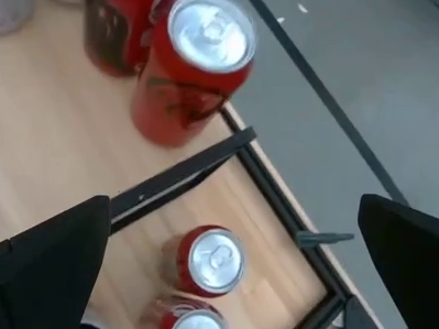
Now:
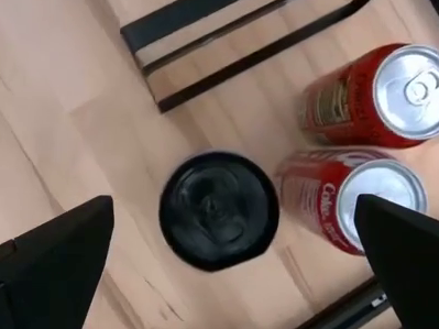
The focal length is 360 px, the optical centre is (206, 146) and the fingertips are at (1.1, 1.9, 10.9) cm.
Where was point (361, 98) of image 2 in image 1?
[183, 264]
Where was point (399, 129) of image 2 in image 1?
[208, 285]
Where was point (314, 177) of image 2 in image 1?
[157, 324]
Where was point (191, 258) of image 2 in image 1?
out of view
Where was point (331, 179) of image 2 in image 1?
[165, 327]
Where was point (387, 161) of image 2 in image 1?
[203, 310]
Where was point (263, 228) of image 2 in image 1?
out of view
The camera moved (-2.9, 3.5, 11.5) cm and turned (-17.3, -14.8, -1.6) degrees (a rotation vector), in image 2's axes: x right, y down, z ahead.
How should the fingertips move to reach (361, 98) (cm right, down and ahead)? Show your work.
Same point in image 1: (183, 264)
Lens distortion: small
Corrected for the turn = (183, 264) rotated by (17.3, 14.8, 1.6) degrees = (275, 152)
Shift in x = 275 − 361 = -86 px
Pixels from centre = 275 − 206 = 69 px
Depth = (focal length × move right − pixels from centre × move ahead) / shift = (360 × (-2.9) − 69 × 11.5) / (-86) = (-1044 − 793.5) / (-86) = -1837.5 / (-86) = 21.4 cm
Right of the camera = (x − centre x) × depth / focal length = (361 − 206) × 21.4 / 360 = 9.2 cm
Down from the camera = (y − centre y) × depth / focal length = (98 − 146) × 21.4 / 360 = -2.9 cm
Offset = (right, down, depth) − fingertips = (9.2, -2.9, 21.4) − (1.1, 1.9, 10.9) = (8.1, -4.8, 10.5) cm
Would the fingertips close on that exact spot? no
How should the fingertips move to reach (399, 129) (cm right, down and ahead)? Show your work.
Same point in image 1: (208, 285)
Lens distortion: small
Corrected for the turn = (208, 285) rotated by (17.3, 14.8, 1.6) degrees = (298, 173)
Shift in x = 298 − 399 = -101 px
Pixels from centre = 298 − 206 = 92 px
Depth = (focal length × move right − pixels from centre × move ahead) / shift = (360 × (-2.9) − 92 × 11.5) / (-101) = (-1044 − 1058) / (-101) = -2102 / (-101) = 20.8 cm
Right of the camera = (x − centre x) × depth / focal length = (399 − 206) × 20.8 / 360 = 11.2 cm
Down from the camera = (y − centre y) × depth / focal length = (129 − 146) × 20.8 / 360 = -1.0 cm
Offset = (right, down, depth) − fingertips = (11.2, -1.0, 20.8) − (1.1, 1.9, 10.9) = (10.1, -2.9, 9.9) cm
Would the fingertips close on that exact spot? no
